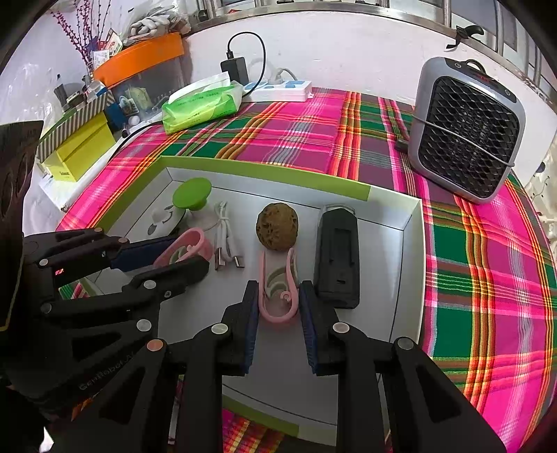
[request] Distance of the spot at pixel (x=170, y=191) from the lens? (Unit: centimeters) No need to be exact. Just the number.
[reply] 20
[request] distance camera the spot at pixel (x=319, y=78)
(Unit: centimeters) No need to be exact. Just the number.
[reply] 38
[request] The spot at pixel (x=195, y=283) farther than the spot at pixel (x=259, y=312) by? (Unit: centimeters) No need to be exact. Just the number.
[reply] 3
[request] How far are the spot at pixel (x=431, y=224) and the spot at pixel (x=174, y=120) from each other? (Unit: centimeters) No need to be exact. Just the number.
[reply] 38
